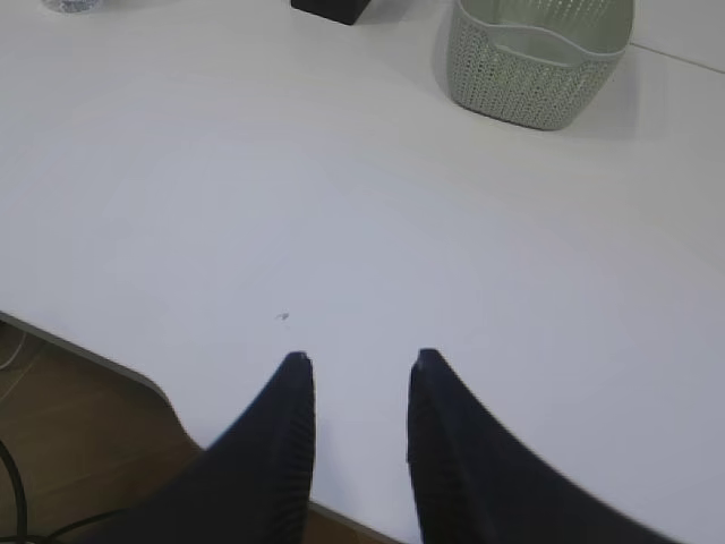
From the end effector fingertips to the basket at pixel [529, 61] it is 40.8 centimetres.
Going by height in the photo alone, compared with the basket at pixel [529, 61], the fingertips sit lower.
